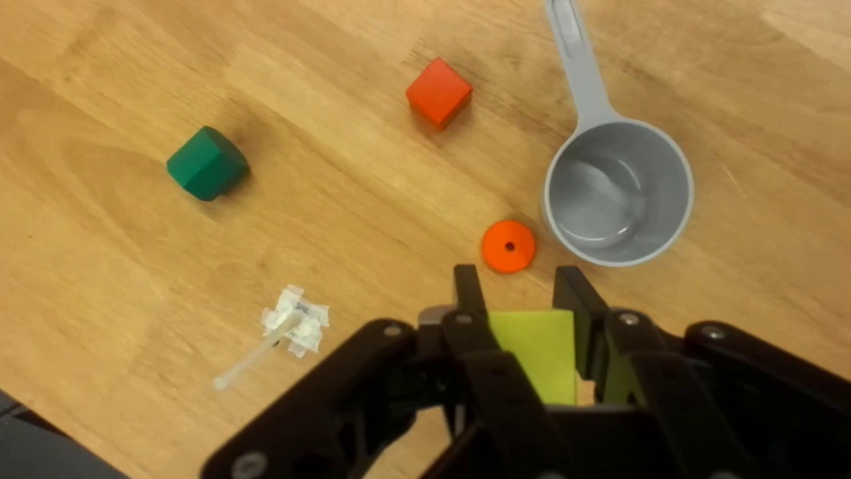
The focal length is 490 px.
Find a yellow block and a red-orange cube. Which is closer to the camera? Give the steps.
Yellow block: at (536, 352), depth ≈ 14.4 cm
Red-orange cube: at (439, 93), depth ≈ 32.3 cm
Comparison: 14.4 < 32.3
Closer: yellow block
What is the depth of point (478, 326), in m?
0.124
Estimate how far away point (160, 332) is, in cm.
37.2
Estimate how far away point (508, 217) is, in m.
0.352
